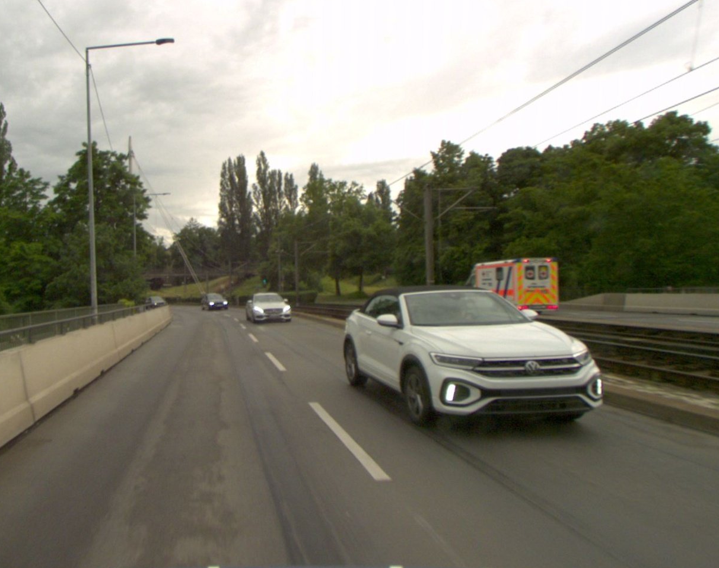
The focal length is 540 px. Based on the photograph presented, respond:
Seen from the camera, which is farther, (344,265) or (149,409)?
(344,265)

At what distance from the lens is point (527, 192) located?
50974 millimetres

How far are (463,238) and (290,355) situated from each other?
43.7m

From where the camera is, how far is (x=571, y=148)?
5705cm

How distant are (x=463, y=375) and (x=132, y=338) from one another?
9.97 metres

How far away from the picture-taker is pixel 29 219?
41.9 m

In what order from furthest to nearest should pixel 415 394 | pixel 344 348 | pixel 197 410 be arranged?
pixel 344 348 → pixel 197 410 → pixel 415 394

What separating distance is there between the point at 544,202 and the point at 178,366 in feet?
136

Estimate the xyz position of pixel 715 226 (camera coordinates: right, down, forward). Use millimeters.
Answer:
(16918, -2810, 33135)

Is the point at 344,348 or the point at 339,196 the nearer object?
the point at 344,348

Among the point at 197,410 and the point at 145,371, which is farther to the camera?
the point at 145,371

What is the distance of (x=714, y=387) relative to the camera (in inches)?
396

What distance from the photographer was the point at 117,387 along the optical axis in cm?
880

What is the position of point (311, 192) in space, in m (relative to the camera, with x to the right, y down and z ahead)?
(-7.79, -13.30, 79.37)

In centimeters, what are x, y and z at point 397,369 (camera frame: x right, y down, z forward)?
(38, 106, 703)

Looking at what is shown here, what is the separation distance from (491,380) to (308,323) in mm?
18813

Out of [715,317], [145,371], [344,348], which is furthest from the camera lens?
[715,317]

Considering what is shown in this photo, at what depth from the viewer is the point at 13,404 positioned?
5.24m

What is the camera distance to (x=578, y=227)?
45.1 metres

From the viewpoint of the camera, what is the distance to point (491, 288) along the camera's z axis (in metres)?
30.5

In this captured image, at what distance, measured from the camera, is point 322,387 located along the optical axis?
925cm

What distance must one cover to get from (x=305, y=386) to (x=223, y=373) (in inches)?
87.2

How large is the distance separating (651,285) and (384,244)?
3551cm
